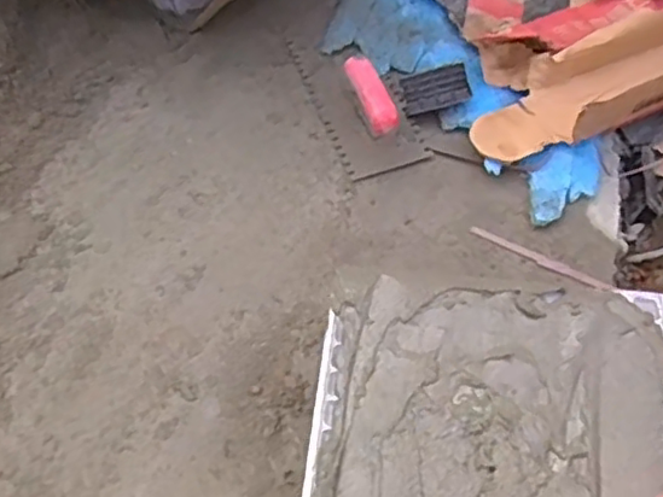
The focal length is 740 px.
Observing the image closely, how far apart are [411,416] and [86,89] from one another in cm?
66.7

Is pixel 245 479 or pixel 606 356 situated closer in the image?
pixel 606 356

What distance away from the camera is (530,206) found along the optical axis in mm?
854

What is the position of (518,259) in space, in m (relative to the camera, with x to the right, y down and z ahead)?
(0.208, 0.013, 0.814)

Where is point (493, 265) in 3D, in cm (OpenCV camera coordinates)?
(17.9, 1.9, 81.3)

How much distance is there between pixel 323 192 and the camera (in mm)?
878

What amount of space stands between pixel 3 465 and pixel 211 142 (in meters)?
0.439

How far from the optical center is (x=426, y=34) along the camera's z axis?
999mm

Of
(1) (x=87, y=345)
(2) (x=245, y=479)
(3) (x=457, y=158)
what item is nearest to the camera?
(2) (x=245, y=479)

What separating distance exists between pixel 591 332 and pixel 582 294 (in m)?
0.039

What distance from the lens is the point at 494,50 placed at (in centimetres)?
93.9

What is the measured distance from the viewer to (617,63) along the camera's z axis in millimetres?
927

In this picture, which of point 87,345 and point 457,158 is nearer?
point 87,345

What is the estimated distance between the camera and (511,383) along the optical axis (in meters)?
0.603

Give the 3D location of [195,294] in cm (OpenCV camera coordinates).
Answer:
(-15.0, 5.1, 81.0)

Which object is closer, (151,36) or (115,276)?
(115,276)

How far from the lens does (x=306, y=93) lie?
968mm

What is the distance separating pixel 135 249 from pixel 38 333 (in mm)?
139

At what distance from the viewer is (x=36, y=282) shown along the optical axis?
83.0 cm

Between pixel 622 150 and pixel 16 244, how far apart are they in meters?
0.741

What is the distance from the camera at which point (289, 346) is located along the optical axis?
30.27 inches

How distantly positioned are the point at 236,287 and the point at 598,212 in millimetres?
422

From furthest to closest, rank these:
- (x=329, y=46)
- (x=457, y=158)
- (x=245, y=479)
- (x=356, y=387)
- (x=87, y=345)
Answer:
(x=329, y=46) > (x=457, y=158) > (x=87, y=345) > (x=245, y=479) > (x=356, y=387)
